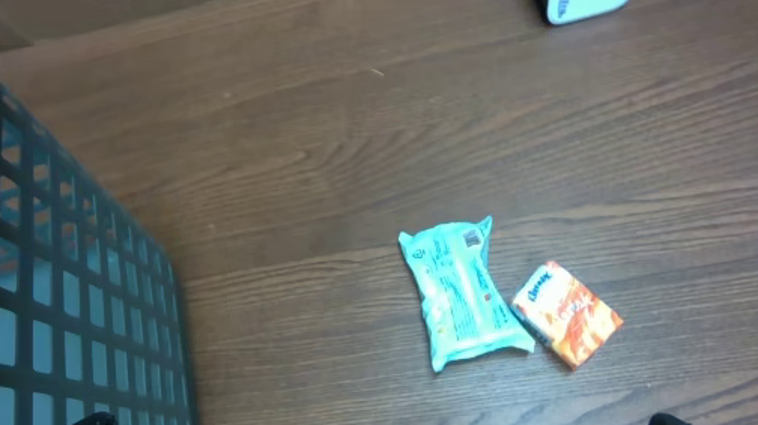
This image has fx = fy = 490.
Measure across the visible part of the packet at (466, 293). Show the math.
True size ≈ 11.8 cm
Opposite edges: (448, 223), (482, 353)
Size in the image = sqrt((482 - 448)^2 + (353 - 223)^2) = 134 px
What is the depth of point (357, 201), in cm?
47.8
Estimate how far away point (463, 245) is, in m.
0.414
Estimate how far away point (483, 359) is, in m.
0.408
